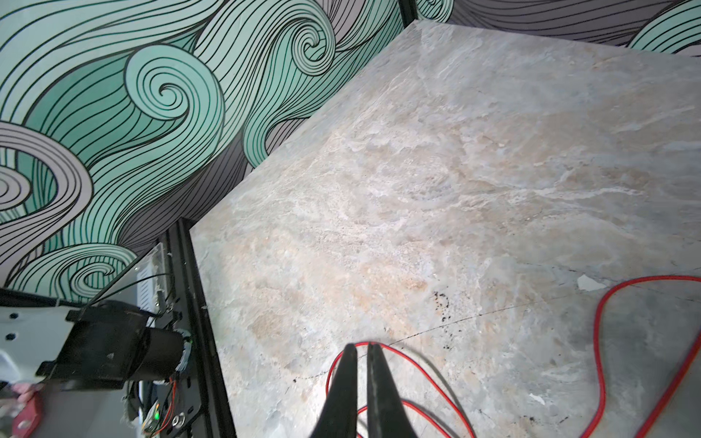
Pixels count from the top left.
(1) Where is the small white scrap at column 588, row 285 left-right relative to the gripper fingers, and how far in metres? Roughly is fine.
Solution: right by 0.22 metres
(2) How far in the gripper's pointing direction does the small white scrap at column 588, row 285 lie beyond the fingertips in metres? Roughly is fine.
Solution: about 0.12 metres
